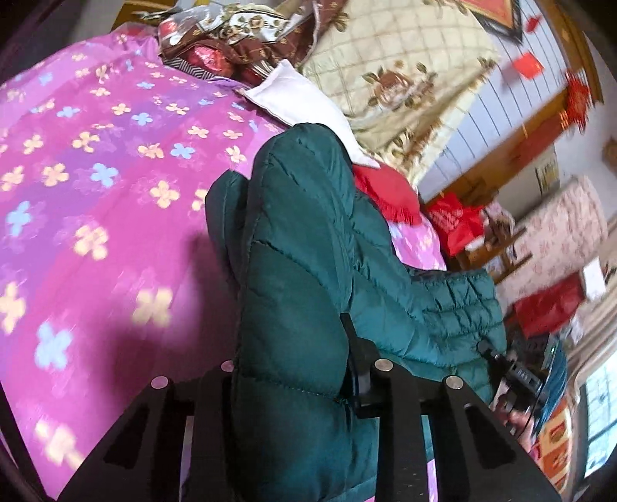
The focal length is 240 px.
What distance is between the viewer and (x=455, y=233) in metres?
1.124

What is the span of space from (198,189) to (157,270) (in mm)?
131

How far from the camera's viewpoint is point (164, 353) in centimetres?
15.8

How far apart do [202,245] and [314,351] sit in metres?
0.205

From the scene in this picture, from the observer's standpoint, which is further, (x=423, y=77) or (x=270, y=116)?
(x=423, y=77)

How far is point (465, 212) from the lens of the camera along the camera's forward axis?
45.97 inches

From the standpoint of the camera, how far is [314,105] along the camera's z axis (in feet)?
1.938

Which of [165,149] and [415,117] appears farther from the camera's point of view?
[415,117]

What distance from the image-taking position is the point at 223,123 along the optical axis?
15.53 inches

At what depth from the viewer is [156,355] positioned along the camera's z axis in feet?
0.500

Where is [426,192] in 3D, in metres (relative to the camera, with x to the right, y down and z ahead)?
(0.734, -0.418, 1.312)

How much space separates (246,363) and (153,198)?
0.792 feet

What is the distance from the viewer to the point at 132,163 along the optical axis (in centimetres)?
21.9

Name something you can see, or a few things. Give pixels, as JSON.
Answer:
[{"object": "dark green quilted puffer jacket", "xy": [305, 239]}, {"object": "pink flowered bedspread", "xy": [96, 185]}]

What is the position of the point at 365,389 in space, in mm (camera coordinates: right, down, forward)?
(19, 45, 71)

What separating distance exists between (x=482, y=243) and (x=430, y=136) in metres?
0.752

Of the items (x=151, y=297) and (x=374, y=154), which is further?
(x=374, y=154)

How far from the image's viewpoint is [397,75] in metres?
0.681
